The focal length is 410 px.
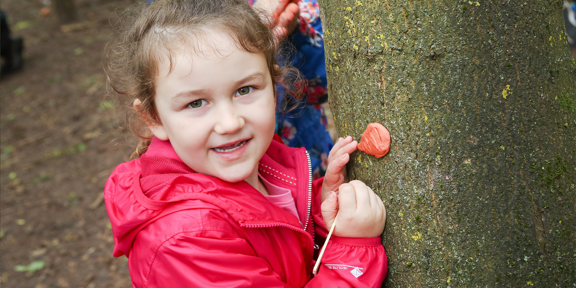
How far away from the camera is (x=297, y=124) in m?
2.55

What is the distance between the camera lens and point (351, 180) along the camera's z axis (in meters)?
1.79

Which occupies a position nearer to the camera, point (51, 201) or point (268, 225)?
point (268, 225)

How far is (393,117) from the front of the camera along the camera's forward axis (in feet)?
4.80

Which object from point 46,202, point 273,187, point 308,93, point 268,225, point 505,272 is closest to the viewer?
point 505,272

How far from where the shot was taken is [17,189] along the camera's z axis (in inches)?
200

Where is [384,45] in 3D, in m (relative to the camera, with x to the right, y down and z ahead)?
(0.34, -0.34, 1.43)

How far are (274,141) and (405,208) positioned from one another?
0.81 m

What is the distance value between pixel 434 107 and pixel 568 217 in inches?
22.4

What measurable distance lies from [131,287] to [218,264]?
2.53m

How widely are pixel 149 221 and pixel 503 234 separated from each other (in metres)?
1.25

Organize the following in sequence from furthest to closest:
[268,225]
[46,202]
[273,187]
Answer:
[46,202] → [273,187] → [268,225]

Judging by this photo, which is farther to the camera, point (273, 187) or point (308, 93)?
point (308, 93)

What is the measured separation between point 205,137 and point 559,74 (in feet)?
4.08

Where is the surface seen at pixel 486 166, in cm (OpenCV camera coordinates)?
(65, 8, 134)

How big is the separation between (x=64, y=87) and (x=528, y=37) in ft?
26.3

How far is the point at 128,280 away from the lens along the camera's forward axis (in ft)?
11.9

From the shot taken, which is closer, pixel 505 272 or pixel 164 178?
pixel 505 272

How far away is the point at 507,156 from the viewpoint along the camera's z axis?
1320mm

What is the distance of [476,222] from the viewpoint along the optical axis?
136 cm

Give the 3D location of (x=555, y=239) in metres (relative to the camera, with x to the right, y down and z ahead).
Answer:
(0.88, 0.31, 1.34)

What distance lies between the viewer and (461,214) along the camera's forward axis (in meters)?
1.38

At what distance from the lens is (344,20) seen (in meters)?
1.54
